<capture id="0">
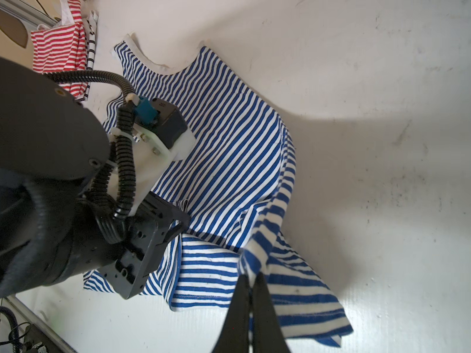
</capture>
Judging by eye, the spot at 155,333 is 28.3 cm from the camera.
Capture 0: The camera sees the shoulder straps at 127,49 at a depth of 36.9 cm.
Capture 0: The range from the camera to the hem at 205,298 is 23.7 cm.
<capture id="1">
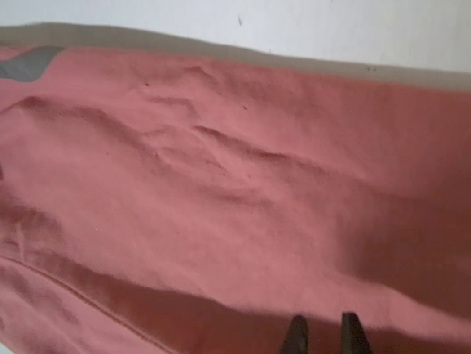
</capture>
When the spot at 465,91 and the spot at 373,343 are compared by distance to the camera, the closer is the spot at 465,91.
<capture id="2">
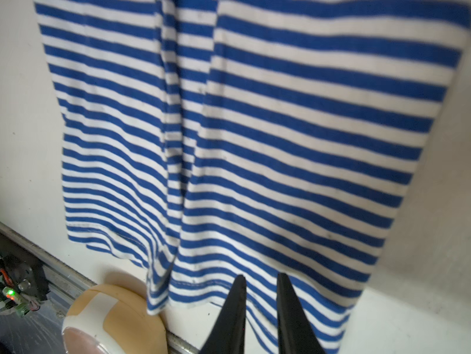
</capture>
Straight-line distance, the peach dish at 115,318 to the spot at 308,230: 17.5 cm.
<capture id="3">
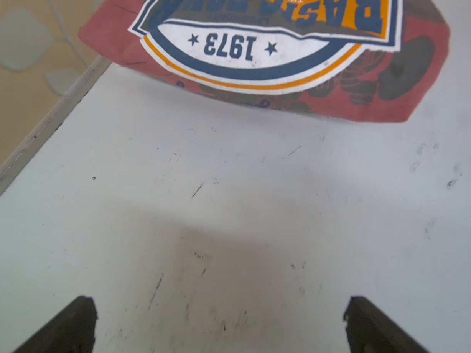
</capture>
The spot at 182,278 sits 17.0 cm from the camera.
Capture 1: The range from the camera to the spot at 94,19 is 15.7 cm.
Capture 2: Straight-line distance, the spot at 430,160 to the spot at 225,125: 8.3 cm.
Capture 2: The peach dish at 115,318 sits 17.5 cm from the camera.
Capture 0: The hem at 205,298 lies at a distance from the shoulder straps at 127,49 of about 40.7 cm.
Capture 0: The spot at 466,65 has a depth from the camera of 13.4 cm.
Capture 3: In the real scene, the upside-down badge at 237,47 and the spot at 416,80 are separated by 9.9 cm, point to point.
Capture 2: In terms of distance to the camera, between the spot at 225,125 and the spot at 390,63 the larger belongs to the spot at 225,125.
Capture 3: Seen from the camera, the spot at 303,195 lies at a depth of 19.4 cm.
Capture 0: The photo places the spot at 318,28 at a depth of 19.5 cm.
